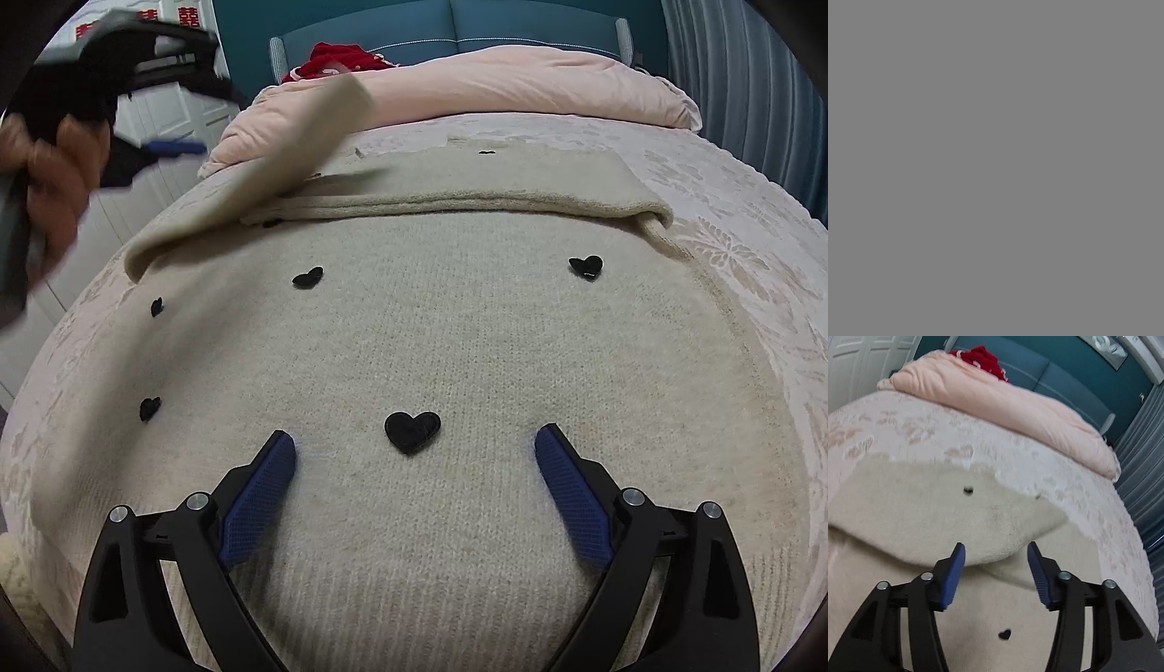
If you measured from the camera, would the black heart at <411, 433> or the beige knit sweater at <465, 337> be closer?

The black heart is closer.

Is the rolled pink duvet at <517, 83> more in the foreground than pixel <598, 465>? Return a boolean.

False

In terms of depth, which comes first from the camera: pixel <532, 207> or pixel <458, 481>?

Looks like pixel <458, 481>.

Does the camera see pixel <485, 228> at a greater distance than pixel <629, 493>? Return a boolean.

True

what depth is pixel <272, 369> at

Depth: 139 millimeters.

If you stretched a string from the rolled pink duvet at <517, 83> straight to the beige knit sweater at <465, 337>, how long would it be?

Around 937 millimeters, point to point.

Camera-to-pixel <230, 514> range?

The depth is 65 millimeters.

